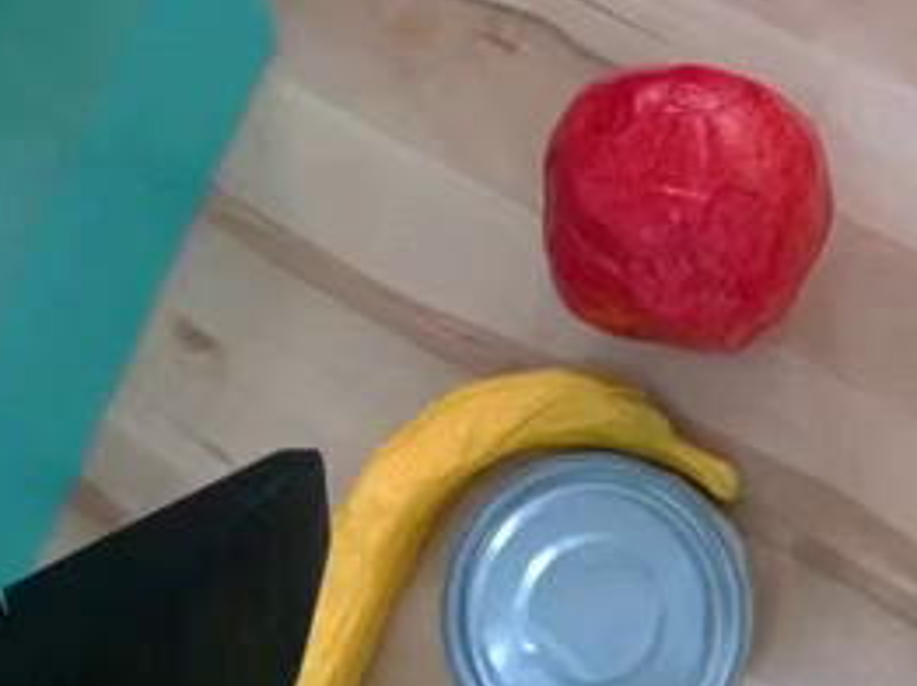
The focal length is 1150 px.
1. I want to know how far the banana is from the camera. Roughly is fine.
~323 millimetres
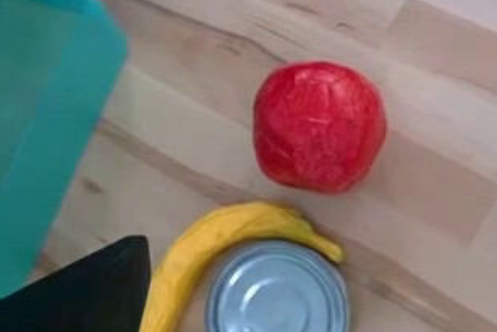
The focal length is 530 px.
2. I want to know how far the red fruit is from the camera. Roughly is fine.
~277 millimetres
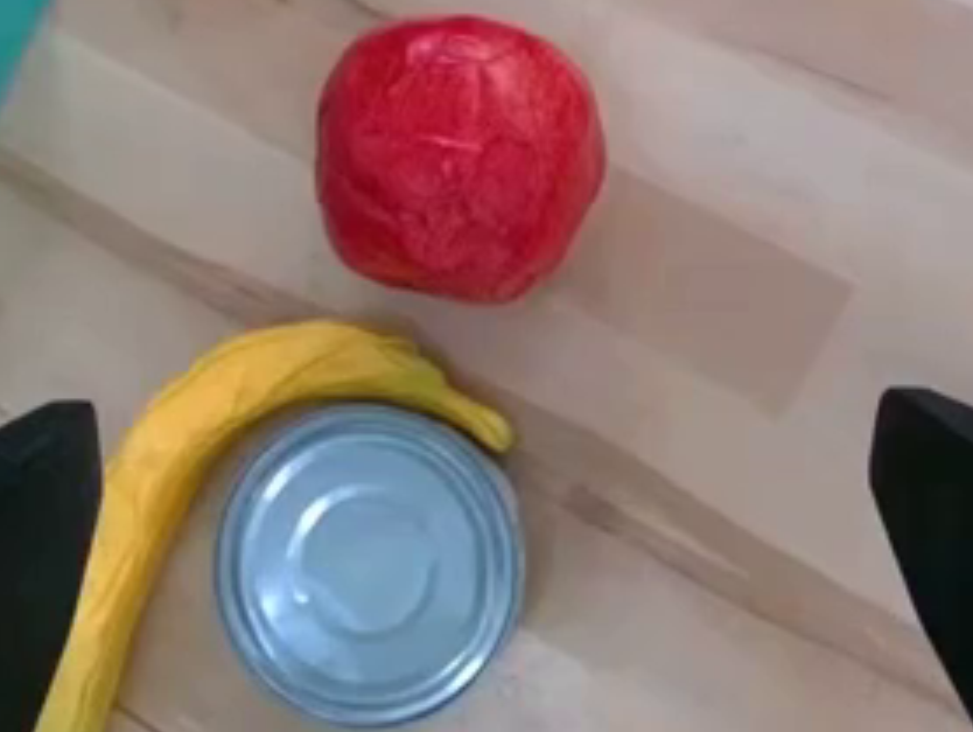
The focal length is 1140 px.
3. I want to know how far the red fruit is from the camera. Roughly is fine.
~276 millimetres
